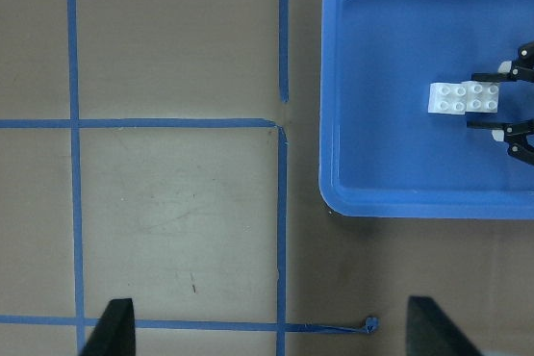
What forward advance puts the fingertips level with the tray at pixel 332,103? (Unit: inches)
About 12.6 inches.
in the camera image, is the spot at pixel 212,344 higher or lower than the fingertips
Lower.
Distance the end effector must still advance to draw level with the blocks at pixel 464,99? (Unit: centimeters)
About 32.3 centimeters.
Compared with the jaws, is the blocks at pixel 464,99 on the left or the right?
Right.
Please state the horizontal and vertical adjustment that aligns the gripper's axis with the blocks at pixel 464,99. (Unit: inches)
8.8 inches to the right, 2.6 inches up.
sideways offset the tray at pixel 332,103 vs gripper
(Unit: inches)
3.3 inches to the right.
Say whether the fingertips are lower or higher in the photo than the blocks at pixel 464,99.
Lower.
